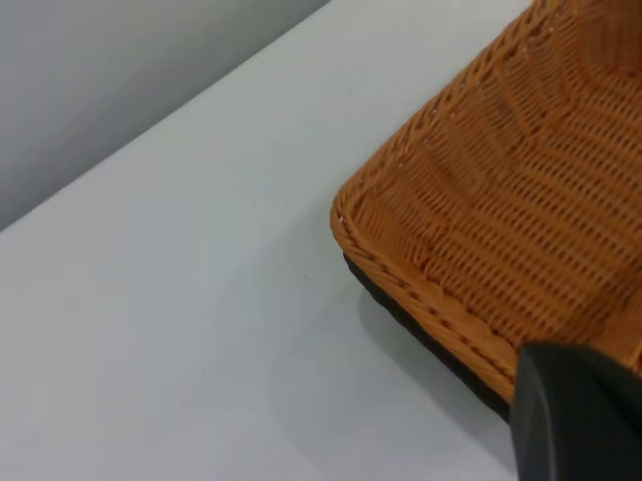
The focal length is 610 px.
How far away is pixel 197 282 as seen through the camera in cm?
56.5

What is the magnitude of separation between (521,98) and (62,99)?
1.599 ft

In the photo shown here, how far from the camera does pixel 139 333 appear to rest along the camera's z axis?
55.4 cm

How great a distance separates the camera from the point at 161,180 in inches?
25.08

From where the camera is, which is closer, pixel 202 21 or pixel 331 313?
pixel 331 313

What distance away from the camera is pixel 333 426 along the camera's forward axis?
470 millimetres

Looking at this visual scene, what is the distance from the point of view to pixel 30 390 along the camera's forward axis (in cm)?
55.3

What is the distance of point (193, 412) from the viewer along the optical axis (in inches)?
19.84

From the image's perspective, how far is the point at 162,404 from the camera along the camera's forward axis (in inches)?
20.25

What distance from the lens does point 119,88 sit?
0.71m

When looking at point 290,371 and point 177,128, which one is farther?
point 177,128

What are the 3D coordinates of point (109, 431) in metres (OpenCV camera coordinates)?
(-0.181, 0.153, 0.515)

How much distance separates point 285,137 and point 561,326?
33.7cm

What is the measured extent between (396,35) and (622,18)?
0.806 ft

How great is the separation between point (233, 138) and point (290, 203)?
11.3 cm

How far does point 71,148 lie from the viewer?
723 mm

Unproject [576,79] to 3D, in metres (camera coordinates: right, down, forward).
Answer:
(0.192, -0.130, 0.480)

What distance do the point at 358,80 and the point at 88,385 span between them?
1.282ft

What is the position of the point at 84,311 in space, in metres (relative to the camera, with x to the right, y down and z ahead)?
(-0.228, 0.060, 0.580)

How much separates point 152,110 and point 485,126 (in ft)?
1.52

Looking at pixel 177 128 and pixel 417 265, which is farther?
pixel 177 128
